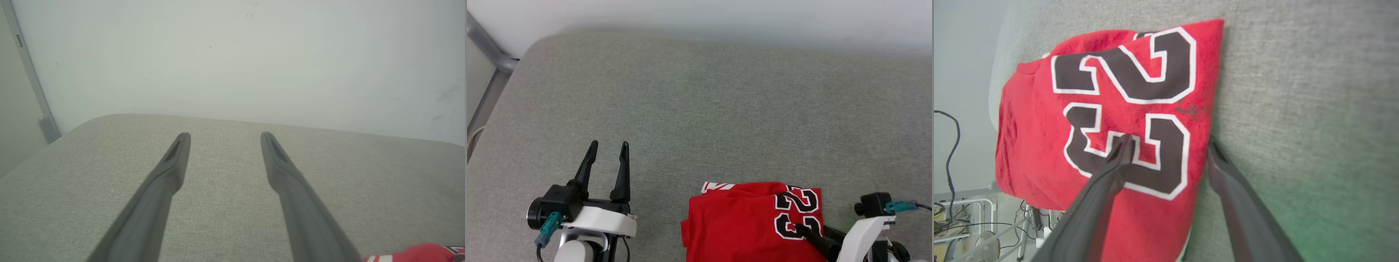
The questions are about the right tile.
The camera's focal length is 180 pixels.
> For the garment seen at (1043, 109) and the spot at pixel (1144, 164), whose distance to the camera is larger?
garment seen at (1043, 109)
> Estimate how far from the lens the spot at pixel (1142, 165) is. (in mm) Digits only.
102
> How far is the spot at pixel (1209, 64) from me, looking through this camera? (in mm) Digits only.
88
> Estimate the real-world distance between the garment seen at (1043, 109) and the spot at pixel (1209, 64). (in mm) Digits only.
129
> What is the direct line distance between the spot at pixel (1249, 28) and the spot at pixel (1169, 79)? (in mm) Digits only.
46
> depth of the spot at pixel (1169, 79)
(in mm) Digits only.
92
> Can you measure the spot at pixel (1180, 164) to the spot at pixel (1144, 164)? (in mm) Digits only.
22
